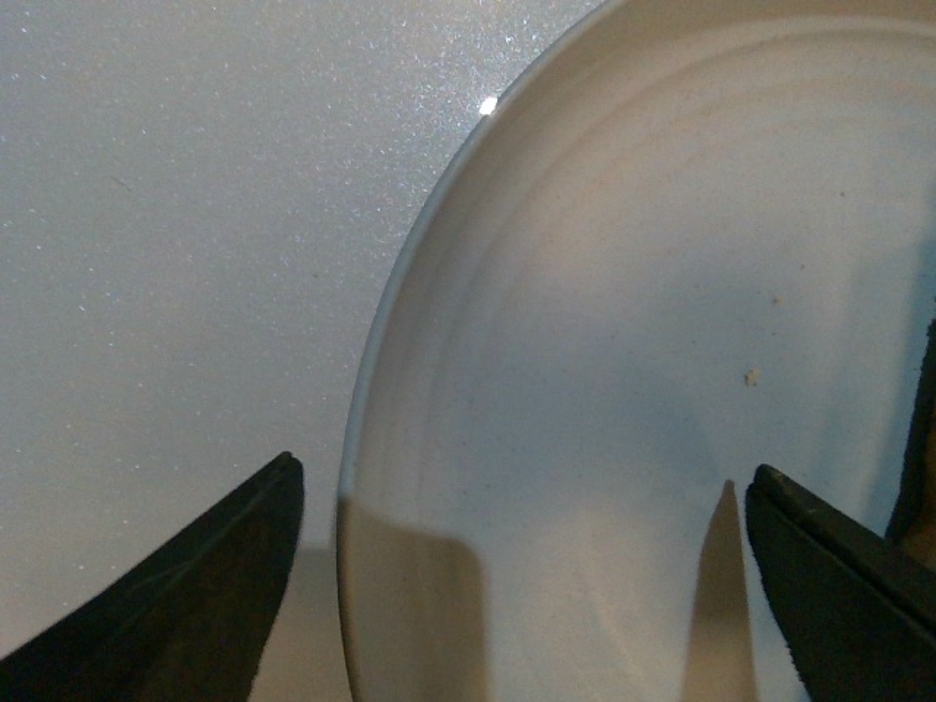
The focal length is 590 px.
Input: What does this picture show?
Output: A close-up view of a pale round plate with a few crumbs on it, resting on a speckled grey surface, with dark gripper fingers at the bottom.
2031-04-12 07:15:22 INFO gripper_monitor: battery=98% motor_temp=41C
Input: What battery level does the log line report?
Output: The log line reports a battery level of 98%.
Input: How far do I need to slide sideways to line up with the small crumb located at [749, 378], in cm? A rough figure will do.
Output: 4 right
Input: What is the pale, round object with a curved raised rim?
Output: A plate
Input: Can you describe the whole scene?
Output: A pale plate with a raised rim sits on a grey, speckled surface, and a few small crumbs are scattered on it. Two dark gripper fingers reach in from the bottom corners, casting shadows. Part of a dark-edged, brownish object is visible at the right edge.
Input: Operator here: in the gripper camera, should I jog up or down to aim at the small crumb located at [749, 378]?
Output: up
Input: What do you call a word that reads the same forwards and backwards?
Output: A palindrome
